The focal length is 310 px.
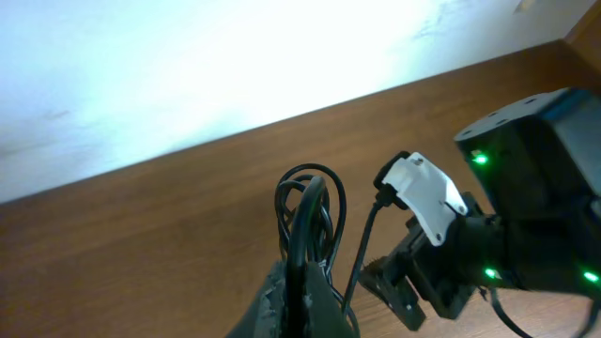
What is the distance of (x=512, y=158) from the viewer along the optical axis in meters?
0.174

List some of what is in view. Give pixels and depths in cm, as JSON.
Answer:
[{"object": "white wall", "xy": [188, 66], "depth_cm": 47.6}]

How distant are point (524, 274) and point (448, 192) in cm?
8.4

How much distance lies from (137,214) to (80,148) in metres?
0.154

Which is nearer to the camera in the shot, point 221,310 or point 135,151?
point 221,310

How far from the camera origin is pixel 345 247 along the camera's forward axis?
20.96 inches

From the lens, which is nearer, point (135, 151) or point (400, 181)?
point (400, 181)

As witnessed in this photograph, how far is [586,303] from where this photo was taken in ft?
1.574

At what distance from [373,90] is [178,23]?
43.0 centimetres

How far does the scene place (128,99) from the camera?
1.615 feet

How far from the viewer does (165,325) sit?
48.2 centimetres

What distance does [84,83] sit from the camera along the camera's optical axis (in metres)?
0.442

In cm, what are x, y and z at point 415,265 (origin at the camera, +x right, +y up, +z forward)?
(9.1, -7.6, 24.2)

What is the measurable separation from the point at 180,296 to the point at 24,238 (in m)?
0.326

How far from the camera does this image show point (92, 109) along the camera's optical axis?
48.6 centimetres

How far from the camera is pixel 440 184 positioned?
0.858 feet

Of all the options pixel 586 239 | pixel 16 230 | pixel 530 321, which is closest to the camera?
pixel 586 239

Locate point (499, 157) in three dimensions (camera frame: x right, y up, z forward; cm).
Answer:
(11.7, 0.7, 17.9)
